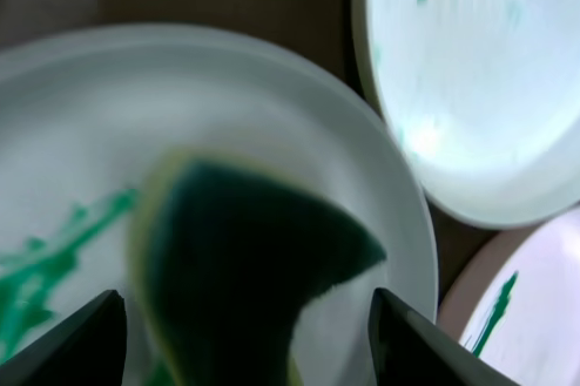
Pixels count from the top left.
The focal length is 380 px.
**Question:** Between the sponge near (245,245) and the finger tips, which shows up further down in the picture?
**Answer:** The finger tips.

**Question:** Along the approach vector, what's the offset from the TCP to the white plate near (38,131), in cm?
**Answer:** 2.3 cm.

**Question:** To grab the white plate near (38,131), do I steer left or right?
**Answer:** Left.

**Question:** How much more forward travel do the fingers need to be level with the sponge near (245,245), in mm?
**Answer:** 36 mm.

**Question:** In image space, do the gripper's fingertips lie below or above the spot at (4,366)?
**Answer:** Above.

